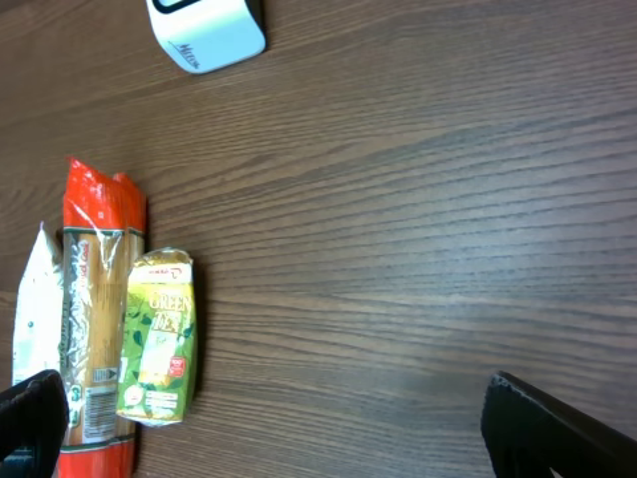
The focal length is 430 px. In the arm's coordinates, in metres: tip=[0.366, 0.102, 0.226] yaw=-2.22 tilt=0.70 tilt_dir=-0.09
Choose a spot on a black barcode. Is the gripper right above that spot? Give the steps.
Black barcode: pixel (100, 400)
Where the gripper would land: (405, 331)
Error right in the picture ~ -0.240 m
Error up in the picture ~ -0.063 m
Picture right, in the arm's axes = (cos(yaw), sin(yaw)) = (cos(-2.22), sin(-2.22)) = (-0.605, -0.797)
Picture up, in the arm's axes = (-sin(yaw), cos(yaw)) = (0.797, -0.605)
Move = error right * picture right + error up * picture up = -0.240 * (-0.605, -0.797) + (-0.063) * (0.797, -0.605) = (0.095, 0.229) m
Target = tip + move = (0.366, 0.102) + (0.095, 0.229) = (0.461, 0.331) m
Distance to move = sqrt(0.095**2 + 0.229**2) = 0.248 m
Lined up (within 0.02 m)? 0.248 >= 0.02, so no
